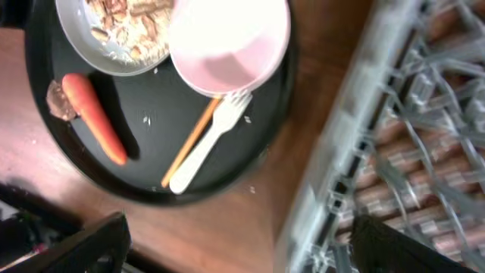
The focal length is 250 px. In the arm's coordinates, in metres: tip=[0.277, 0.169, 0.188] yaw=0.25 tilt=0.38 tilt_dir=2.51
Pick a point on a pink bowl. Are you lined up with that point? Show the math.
Pink bowl: pixel (226, 38)
Spot straight below the gripper: (283, 143)
Offset right in the image ≈ -0.057 m
Offset up in the image ≈ 0.113 m
Image right, in the arm's axes = (cos(yaw), sin(yaw)) = (cos(0.25), sin(0.25)) = (0.969, 0.247)
Image up, in the arm's axes = (-sin(yaw), cos(yaw)) = (-0.247, 0.969)
Move = offset right · image right + offset up · image up = -0.057 · (0.969, 0.247) + 0.113 · (-0.247, 0.969) = (-0.083, 0.095) m
Target = tip + move = (0.277, 0.169) + (-0.083, 0.095) = (0.194, 0.264) m
Length of the move = √((-0.083)² + 0.095²) = 0.126 m
Lined up (within 0.02 m)? 0.126 ≥ 0.02, so no
